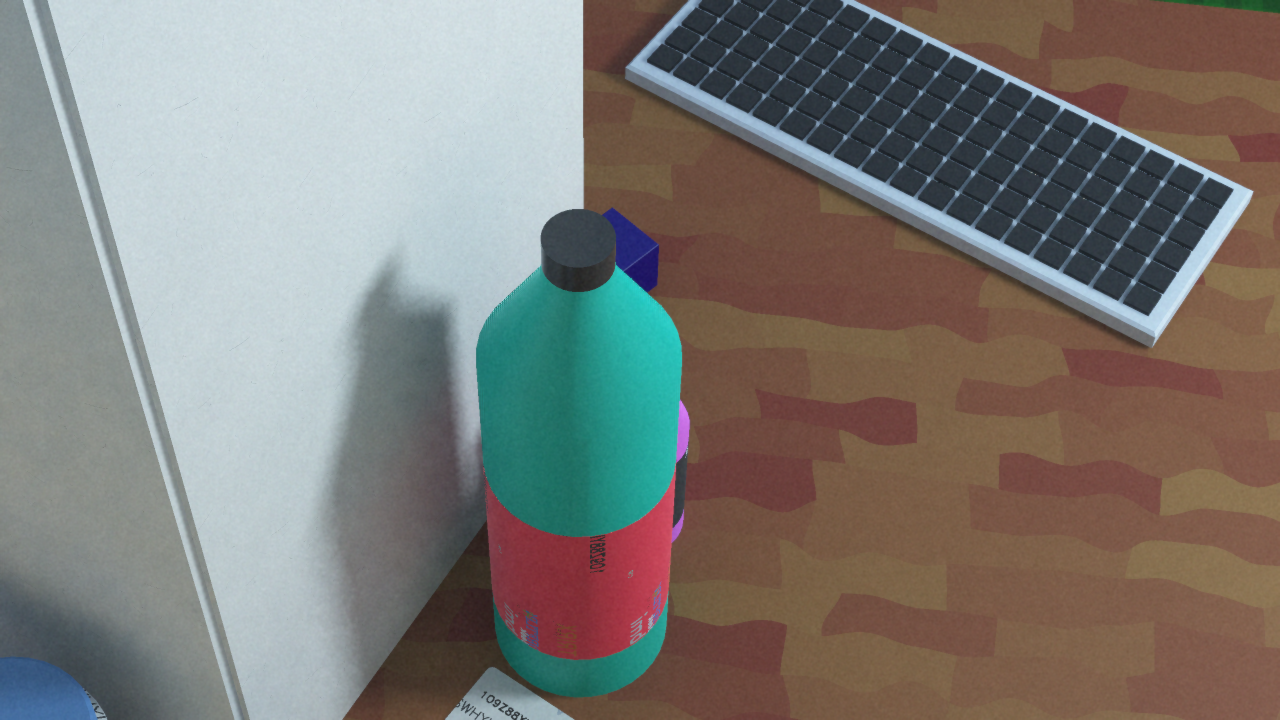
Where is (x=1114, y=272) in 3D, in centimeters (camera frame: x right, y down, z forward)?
(26.9, -5.0, 123.2)

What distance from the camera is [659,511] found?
98.1 cm

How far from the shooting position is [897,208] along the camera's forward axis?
4.152 feet

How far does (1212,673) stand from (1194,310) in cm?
23.3

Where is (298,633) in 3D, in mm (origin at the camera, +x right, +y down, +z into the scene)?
(-154, 123, 978)

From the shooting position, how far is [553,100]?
0.98 m

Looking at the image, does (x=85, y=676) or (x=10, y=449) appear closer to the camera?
(x=10, y=449)

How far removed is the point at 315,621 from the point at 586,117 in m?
0.44

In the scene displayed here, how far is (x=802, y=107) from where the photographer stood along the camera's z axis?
1.30 metres

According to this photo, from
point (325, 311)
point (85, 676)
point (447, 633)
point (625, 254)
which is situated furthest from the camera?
point (625, 254)

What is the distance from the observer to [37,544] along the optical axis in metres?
0.93

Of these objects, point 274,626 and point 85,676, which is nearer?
point 274,626

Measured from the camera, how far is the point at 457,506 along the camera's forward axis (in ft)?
3.60

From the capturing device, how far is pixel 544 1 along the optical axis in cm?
92.2

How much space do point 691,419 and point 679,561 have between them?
9.0 cm

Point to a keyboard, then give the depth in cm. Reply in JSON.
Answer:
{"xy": [953, 150], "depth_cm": 128.7}

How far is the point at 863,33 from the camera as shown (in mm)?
1339

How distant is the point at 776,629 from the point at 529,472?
235 mm
